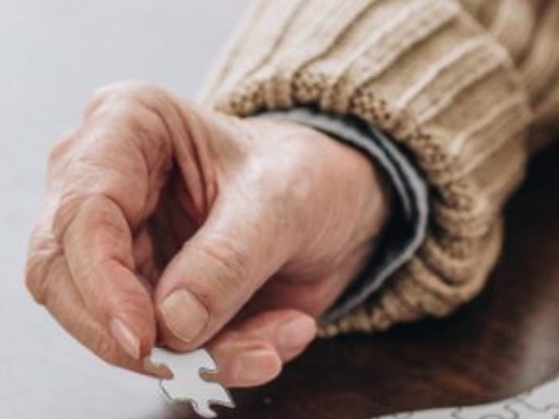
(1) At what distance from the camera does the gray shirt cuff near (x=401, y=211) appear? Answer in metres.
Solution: Its depth is about 0.517 m.
